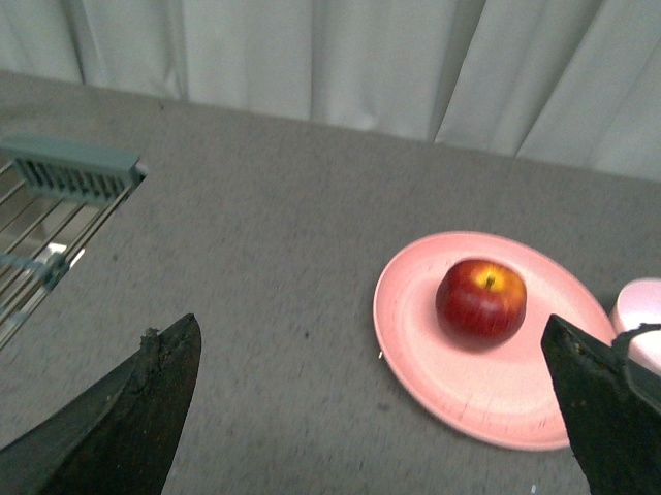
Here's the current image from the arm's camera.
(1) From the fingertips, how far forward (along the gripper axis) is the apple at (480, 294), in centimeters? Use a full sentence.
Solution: The gripper's remaining advance to be level with the apple at (480, 294) is 19.8 cm.
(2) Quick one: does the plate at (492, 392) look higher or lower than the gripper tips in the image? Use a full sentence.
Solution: In the image, the plate at (492, 392) appears lower than the gripper tips.
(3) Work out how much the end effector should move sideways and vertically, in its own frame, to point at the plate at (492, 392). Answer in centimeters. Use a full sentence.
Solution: The sideways and vertical offset from the gripper's axis to the plate at (492, 392) is 13.3 cm to the right and 21.9 cm down.
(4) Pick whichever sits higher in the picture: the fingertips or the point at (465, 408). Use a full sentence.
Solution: The fingertips are higher in the picture.
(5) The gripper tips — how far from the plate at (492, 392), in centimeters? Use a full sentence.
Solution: The distance separating the plate at (492, 392) from the fingertips is 30.8 cm.
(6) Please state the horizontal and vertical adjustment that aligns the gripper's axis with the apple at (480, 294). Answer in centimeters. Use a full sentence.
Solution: Aligning the claw with the apple at (480, 294) in the end effector's frame takes 11.5 cm to the right and 13.2 cm down.
